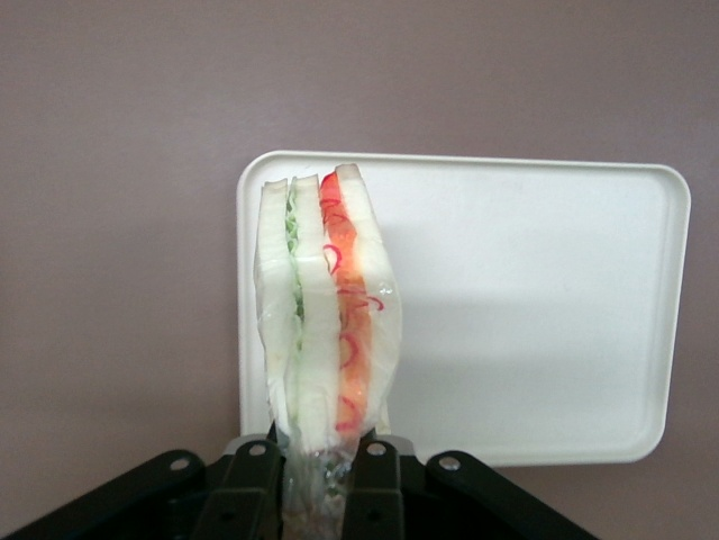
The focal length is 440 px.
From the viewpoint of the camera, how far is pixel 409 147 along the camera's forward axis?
358 mm

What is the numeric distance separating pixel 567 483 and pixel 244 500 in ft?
1.35

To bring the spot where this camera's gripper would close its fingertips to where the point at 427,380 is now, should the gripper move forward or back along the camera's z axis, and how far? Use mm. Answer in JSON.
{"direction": "forward", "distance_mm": 217}

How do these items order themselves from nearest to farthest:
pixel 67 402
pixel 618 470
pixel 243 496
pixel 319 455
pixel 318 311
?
pixel 243 496 < pixel 319 455 < pixel 318 311 < pixel 67 402 < pixel 618 470

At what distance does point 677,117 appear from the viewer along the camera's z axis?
374 millimetres

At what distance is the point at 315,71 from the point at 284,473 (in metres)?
0.31

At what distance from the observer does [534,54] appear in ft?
1.17

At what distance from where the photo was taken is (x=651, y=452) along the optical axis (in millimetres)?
410

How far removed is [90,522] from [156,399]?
12.03 inches

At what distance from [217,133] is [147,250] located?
0.11 metres

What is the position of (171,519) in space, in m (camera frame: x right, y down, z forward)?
(-0.046, 0.058, 0.103)

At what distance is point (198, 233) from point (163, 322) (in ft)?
0.26

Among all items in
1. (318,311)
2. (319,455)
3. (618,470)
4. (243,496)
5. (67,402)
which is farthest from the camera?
(618,470)

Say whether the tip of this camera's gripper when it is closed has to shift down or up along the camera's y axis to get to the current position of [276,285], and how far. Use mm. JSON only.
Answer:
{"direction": "up", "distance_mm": 49}

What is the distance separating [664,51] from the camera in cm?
36.6

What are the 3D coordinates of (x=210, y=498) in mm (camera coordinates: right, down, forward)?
(-32, 47, 91)

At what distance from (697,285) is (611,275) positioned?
8.5 centimetres

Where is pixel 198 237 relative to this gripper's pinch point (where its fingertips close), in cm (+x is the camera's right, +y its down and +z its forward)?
(-12.1, -8.3, 19.0)

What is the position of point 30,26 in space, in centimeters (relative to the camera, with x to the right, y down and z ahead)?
(-24.7, -18.6, 32.5)

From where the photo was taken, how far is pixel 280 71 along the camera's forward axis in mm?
343

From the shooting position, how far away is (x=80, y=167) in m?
0.34

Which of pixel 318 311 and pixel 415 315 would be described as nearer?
pixel 318 311

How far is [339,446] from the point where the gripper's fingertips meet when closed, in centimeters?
3.4

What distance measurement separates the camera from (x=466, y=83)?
0.36 metres

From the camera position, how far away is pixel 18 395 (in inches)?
14.03

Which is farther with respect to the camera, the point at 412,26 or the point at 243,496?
the point at 412,26

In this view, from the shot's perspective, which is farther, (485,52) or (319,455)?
(485,52)
